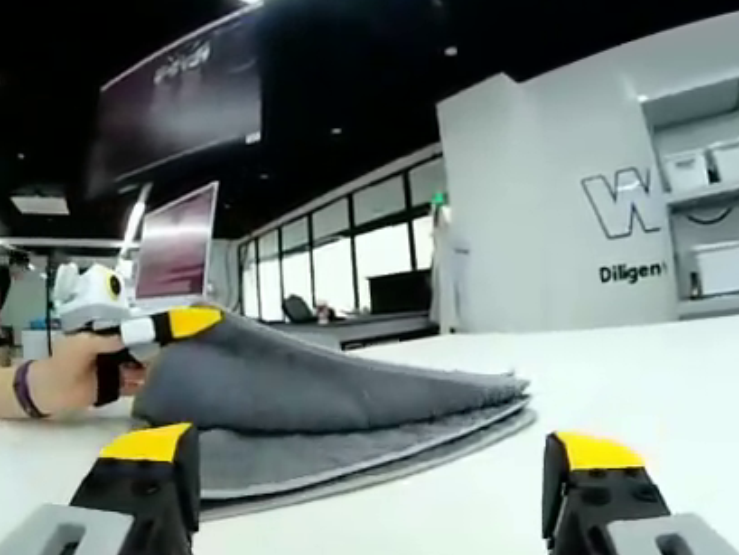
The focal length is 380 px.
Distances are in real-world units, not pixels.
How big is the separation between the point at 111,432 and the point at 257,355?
19.4 centimetres

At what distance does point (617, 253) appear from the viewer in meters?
2.21

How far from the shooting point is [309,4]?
197.7 centimetres

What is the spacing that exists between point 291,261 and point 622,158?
4.77 metres

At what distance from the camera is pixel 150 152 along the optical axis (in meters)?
0.72

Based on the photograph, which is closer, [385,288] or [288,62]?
[288,62]

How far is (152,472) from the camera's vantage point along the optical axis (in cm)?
7.6

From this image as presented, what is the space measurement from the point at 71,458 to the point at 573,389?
0.52 m

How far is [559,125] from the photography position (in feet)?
8.10

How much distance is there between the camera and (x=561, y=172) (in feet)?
8.17

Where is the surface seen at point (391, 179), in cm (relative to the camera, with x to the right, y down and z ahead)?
(26.7, -118.4, 453.9)

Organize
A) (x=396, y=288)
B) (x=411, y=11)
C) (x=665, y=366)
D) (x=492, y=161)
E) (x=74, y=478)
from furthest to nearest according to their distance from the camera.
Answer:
(x=396, y=288), (x=492, y=161), (x=411, y=11), (x=665, y=366), (x=74, y=478)

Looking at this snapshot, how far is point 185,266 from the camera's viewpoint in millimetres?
710

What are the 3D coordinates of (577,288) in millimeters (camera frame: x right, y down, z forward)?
(1476, 89, 2435)

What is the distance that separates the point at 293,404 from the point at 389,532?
166mm

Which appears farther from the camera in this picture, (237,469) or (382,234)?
(382,234)

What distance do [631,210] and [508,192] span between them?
959 mm

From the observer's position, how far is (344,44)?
240.0 cm

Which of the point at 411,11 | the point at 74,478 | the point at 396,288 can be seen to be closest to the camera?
the point at 74,478

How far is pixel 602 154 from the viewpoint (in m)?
2.24

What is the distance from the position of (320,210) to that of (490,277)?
3.25 metres

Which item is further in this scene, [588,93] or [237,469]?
[588,93]

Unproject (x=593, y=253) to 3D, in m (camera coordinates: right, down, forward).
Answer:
(1.562, -0.149, 2.337)
